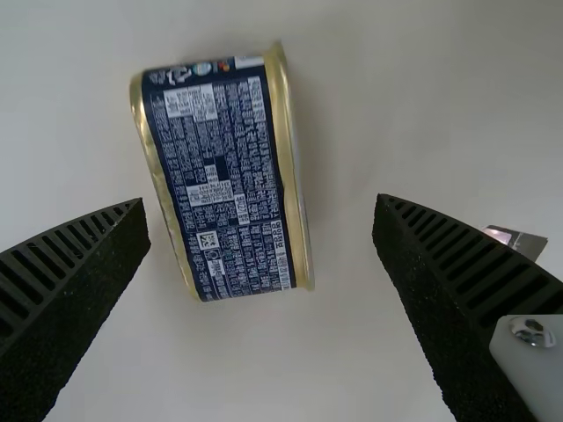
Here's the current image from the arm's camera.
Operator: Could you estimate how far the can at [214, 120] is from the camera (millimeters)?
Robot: roughly 109 mm
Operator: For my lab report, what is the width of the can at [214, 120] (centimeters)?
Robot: roughly 5.0 cm
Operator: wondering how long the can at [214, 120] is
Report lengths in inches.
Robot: roughly 3.4 in
